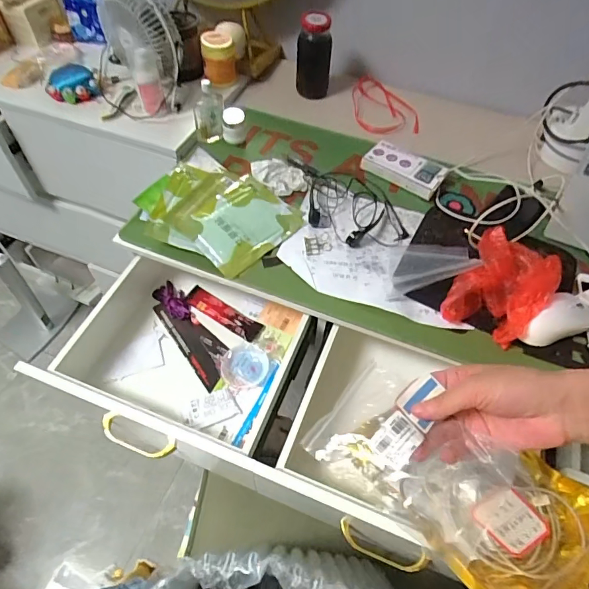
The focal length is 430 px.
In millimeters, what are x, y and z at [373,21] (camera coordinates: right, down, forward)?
(146, -505, 799)

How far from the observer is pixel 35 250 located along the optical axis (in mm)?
1486

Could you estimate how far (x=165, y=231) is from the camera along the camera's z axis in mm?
635

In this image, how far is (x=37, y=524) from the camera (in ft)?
3.665

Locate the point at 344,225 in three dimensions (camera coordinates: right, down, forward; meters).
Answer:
(0.080, -0.111, 0.696)

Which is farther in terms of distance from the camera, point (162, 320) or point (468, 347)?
point (162, 320)

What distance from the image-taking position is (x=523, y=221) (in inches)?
26.29

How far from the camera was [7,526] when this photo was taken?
1.103 metres

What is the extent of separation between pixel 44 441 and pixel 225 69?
1083mm

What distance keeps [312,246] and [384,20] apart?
0.466m

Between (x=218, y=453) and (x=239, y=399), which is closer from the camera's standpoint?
(x=218, y=453)

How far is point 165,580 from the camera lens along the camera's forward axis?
0.377 m

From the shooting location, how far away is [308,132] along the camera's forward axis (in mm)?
855

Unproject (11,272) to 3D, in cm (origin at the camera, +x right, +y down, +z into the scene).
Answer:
(-79.6, -6.2, 121.6)

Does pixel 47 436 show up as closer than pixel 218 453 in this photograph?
No

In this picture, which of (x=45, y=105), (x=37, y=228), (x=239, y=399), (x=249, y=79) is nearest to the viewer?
(x=239, y=399)

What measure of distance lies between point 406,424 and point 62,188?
0.969 m

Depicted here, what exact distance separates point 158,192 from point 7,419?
38.81 inches

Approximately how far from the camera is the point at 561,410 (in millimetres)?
317

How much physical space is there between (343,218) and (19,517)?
1134 millimetres

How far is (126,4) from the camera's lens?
2.359 feet

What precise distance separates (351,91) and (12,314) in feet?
4.608

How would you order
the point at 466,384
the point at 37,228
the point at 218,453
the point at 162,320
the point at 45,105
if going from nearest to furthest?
1. the point at 466,384
2. the point at 218,453
3. the point at 162,320
4. the point at 45,105
5. the point at 37,228
